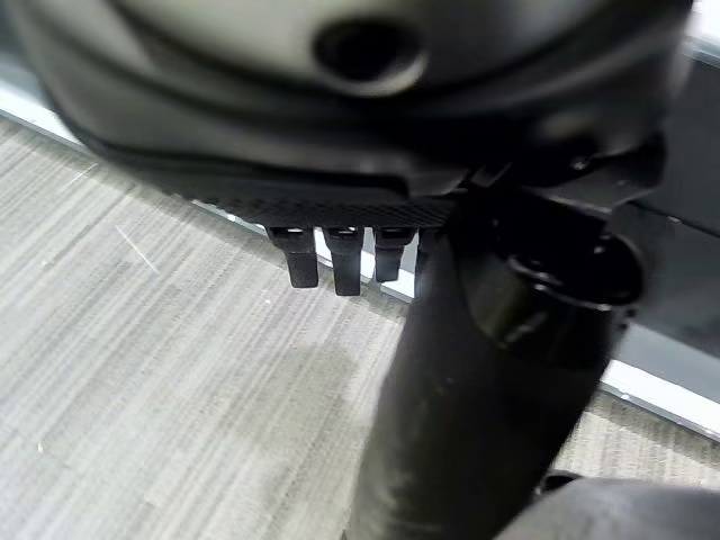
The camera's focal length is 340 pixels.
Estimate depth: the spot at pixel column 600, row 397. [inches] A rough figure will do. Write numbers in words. twenty inches
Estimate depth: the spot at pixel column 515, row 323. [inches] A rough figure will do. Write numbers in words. two inches
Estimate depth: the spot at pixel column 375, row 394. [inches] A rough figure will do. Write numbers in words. twenty inches
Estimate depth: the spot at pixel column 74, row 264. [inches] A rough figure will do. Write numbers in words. twenty-three inches
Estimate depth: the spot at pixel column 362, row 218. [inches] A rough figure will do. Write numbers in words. three inches
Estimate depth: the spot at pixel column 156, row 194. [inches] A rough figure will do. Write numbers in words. twenty-five inches
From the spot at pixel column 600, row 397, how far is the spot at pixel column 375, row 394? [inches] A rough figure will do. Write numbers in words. thirteen inches
